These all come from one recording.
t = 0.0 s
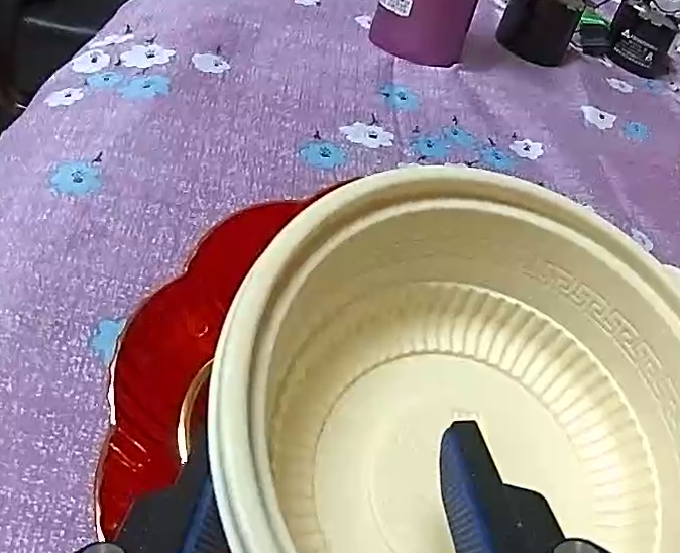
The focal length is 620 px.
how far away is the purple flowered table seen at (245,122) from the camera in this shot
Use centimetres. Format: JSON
{"answer_cm": 29.7}
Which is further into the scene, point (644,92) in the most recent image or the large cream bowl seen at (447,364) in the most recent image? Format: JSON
{"answer": "point (644,92) in the most recent image"}
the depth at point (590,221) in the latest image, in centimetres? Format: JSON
{"answer_cm": 16.8}
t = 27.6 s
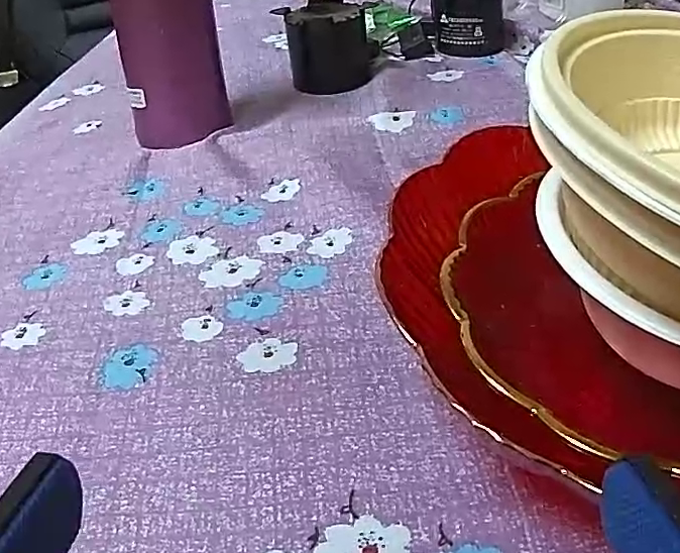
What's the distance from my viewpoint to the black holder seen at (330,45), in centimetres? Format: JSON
{"answer_cm": 40.7}
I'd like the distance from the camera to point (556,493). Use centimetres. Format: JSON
{"answer_cm": 17.0}
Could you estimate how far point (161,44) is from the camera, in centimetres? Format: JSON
{"answer_cm": 34.2}
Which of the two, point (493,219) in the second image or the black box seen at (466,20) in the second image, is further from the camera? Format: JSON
{"answer": "black box seen at (466,20) in the second image"}
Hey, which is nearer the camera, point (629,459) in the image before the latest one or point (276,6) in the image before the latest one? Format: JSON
{"answer": "point (629,459) in the image before the latest one"}
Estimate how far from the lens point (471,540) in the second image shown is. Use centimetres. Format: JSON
{"answer_cm": 16.2}
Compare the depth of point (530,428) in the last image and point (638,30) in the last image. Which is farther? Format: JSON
{"answer": "point (638,30) in the last image"}
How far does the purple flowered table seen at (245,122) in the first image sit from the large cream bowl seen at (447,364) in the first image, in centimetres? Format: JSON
{"answer_cm": 17.9}
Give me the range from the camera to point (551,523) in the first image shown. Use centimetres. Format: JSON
{"answer_cm": 9.0}
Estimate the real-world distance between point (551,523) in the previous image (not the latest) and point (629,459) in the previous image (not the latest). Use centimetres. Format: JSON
{"answer_cm": 8.8}
